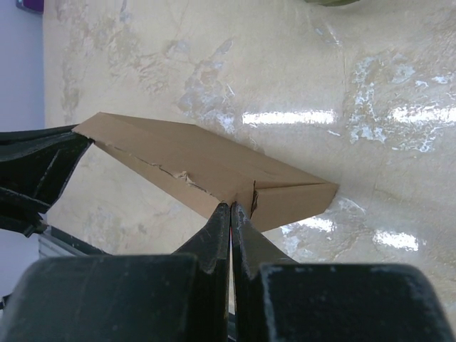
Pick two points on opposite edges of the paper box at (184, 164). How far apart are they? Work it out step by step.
Physical size ≈ 22.4 cm
Edges: (83, 121), (308, 217)
Size in the image = √((308 - 83)² + (217 - 121)²) = 245 px
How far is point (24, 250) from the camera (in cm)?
72.0
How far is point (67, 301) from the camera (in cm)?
3.0
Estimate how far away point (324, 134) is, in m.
0.269
